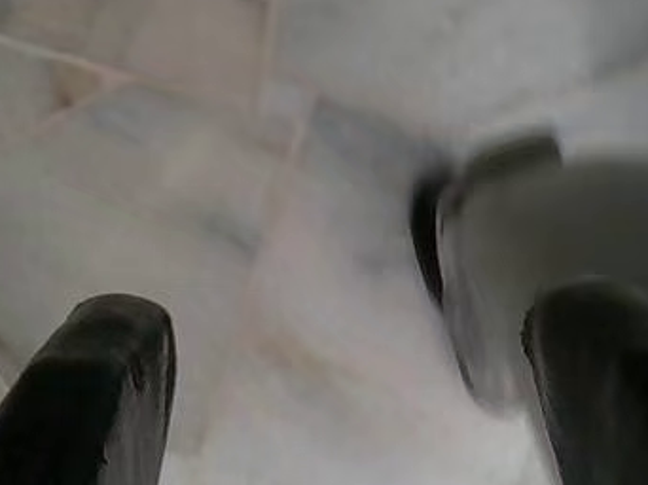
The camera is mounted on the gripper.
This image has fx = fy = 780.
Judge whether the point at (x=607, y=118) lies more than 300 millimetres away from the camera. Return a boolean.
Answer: true
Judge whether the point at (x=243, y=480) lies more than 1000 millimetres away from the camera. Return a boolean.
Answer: false
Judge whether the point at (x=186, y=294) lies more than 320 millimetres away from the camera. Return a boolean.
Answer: true
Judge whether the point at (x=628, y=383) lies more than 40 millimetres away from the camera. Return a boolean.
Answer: true
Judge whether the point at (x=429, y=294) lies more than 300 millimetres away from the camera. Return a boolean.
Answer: true
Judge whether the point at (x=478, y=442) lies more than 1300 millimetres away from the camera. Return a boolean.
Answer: false
